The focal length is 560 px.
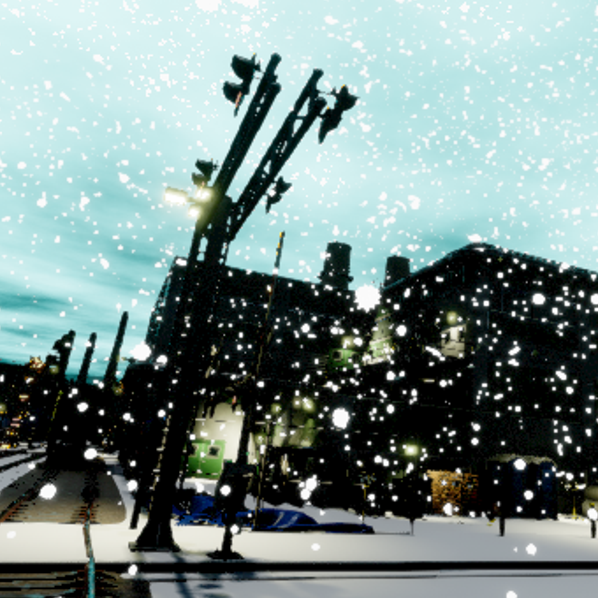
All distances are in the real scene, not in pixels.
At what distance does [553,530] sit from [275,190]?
20453mm

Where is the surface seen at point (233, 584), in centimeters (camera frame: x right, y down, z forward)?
(-115, 567, 1248)

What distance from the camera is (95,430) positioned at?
134 feet

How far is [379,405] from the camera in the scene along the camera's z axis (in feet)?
96.9

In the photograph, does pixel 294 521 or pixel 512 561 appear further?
pixel 294 521

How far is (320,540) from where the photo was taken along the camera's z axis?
55.3 ft

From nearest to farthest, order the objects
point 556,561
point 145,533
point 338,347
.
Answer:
point 145,533, point 556,561, point 338,347

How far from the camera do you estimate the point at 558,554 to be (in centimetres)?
1665

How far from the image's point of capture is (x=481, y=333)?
31.9 meters

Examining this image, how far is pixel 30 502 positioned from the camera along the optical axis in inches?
844

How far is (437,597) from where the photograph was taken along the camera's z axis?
12144 millimetres

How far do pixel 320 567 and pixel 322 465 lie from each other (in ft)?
47.1

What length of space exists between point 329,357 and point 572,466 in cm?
2006

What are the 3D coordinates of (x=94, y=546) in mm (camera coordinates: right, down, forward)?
(-4372, 5429, 14366)

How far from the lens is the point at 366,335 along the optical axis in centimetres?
4742

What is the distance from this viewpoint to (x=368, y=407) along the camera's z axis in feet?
96.3

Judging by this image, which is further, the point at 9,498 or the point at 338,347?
the point at 338,347

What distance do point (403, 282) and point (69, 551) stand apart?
28.8 m

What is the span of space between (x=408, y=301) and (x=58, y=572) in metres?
31.4

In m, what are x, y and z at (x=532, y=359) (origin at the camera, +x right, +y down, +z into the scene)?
(14.24, 3.69, 32.82)

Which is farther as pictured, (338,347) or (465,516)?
(338,347)

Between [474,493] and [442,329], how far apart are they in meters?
10.5

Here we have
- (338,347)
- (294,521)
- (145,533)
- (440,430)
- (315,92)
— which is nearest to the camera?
(315,92)
